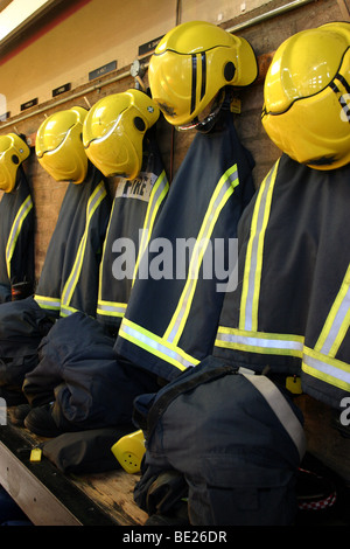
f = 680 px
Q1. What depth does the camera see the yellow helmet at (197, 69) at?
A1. Around 192.3 centimeters.

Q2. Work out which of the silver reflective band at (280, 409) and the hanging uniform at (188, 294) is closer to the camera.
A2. The silver reflective band.

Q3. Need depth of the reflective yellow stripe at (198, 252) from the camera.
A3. 200.5 centimeters or so.

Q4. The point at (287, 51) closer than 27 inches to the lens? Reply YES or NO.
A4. NO

